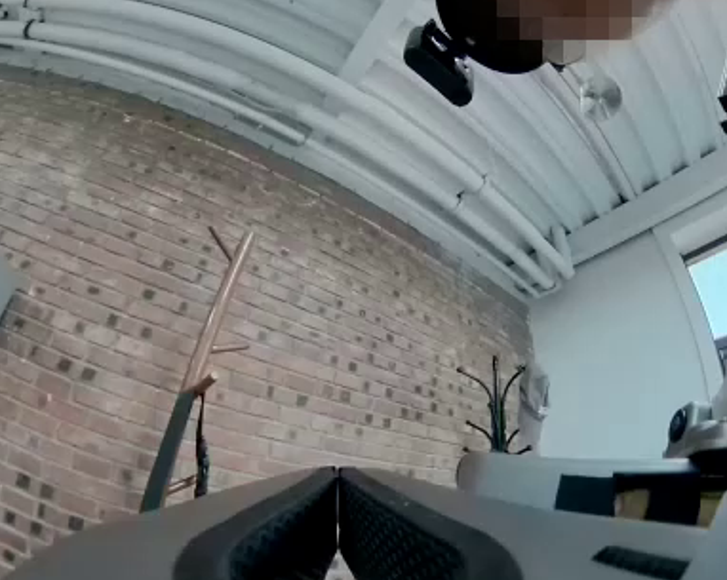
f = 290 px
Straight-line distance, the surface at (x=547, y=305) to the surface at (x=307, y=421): 78.6 in.
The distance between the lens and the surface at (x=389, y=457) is 37.9 in.
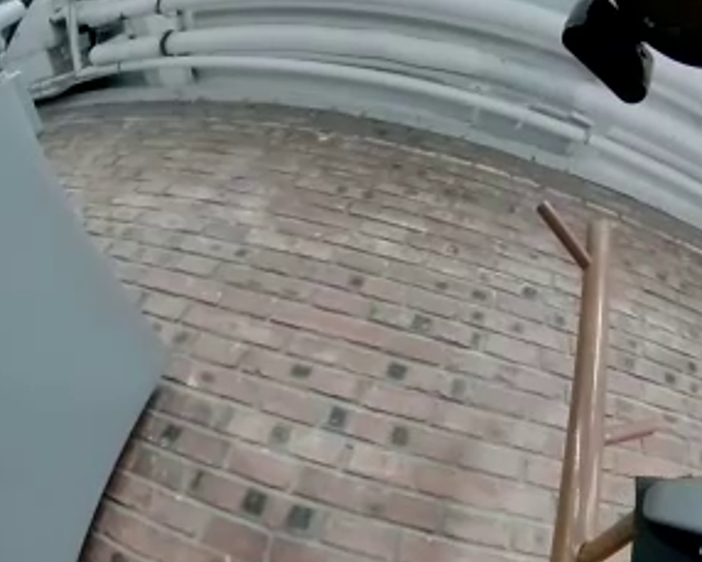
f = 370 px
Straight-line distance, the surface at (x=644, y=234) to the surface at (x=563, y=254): 14.3 in.
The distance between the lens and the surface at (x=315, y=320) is 29.9 in.
